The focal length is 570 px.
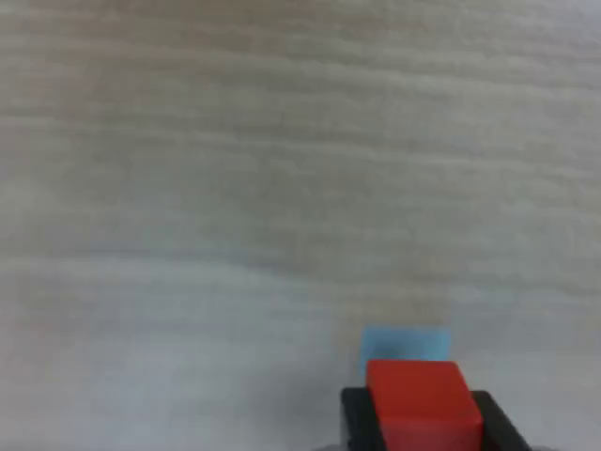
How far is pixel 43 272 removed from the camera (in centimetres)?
16.9

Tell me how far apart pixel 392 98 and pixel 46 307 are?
118 mm

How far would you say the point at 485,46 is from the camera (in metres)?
0.145

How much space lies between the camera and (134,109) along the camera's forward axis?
0.150 metres

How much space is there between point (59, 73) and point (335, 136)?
2.84 inches

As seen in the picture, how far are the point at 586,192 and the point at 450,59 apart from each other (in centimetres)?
5.5

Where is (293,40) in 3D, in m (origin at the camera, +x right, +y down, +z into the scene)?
(-0.002, -0.046, 0.144)

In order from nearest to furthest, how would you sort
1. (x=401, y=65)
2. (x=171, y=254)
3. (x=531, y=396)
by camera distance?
(x=401, y=65) → (x=171, y=254) → (x=531, y=396)

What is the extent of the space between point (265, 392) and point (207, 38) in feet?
0.359

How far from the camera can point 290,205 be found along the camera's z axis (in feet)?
0.529

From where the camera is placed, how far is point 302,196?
16.0cm

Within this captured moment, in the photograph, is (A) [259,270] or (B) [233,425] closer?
(A) [259,270]

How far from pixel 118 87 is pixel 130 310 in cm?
6.6

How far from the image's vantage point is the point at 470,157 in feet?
0.513

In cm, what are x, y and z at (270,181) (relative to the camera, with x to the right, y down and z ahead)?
(-0.8, -1.3, 15.8)

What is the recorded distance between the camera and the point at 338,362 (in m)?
0.182

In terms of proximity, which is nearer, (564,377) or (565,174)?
(565,174)

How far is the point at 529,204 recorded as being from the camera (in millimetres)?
162

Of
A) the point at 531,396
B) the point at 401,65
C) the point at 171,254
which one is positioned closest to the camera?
the point at 401,65

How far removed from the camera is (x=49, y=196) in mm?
159

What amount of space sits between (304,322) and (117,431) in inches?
2.89

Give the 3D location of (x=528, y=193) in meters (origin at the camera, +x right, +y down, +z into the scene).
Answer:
(0.064, -0.009, 0.161)

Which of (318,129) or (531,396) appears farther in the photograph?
(531,396)
